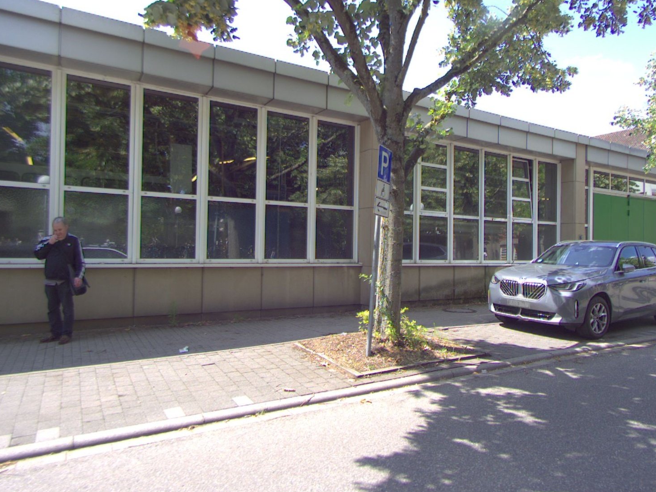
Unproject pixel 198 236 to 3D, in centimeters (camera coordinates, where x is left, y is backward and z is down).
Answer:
(244, -829, -17)

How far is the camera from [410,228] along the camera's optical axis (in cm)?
1098

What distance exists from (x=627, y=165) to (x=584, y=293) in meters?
10.5

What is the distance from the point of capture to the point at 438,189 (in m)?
11.4

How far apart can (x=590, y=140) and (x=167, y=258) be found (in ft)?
42.8

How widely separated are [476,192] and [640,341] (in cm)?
569

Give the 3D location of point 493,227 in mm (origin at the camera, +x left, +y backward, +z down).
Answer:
(-4976, -13320, -542)

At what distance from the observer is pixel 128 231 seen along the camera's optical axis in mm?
7668

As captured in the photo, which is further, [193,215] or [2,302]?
[193,215]

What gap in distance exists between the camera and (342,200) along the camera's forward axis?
10.0 m

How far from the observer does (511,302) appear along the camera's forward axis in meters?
7.93

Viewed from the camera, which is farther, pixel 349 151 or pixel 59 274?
pixel 349 151

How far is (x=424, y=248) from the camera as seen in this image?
12.7 meters

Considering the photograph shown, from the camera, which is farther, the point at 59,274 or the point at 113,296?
the point at 113,296

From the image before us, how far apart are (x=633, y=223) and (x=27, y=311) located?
61.8ft

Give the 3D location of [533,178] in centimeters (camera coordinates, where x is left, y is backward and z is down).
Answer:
(-621, -1338, -196)

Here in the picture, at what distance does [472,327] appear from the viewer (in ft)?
26.3

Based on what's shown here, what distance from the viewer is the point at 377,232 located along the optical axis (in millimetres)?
6160

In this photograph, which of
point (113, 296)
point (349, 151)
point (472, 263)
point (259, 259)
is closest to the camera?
point (113, 296)

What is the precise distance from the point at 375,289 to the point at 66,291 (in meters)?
4.44

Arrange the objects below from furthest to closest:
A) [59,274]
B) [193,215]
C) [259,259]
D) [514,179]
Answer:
[514,179] > [259,259] > [193,215] > [59,274]

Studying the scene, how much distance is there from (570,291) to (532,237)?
6469mm

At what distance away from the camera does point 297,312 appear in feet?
30.3
